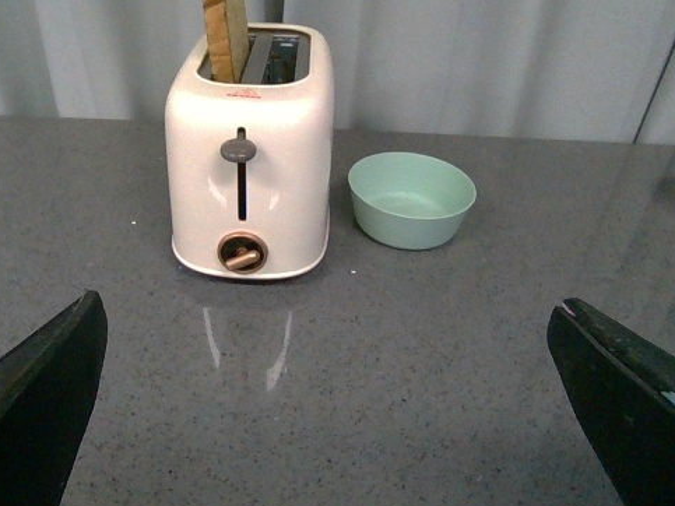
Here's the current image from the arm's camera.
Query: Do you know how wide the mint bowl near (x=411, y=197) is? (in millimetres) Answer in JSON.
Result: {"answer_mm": 113}
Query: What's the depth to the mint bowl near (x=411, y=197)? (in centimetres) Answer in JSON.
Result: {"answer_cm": 58.3}
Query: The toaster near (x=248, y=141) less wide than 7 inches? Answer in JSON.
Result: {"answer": true}
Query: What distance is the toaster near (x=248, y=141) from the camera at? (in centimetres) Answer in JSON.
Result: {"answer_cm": 37.7}
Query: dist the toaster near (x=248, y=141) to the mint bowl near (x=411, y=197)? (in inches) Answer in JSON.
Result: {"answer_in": 10.4}
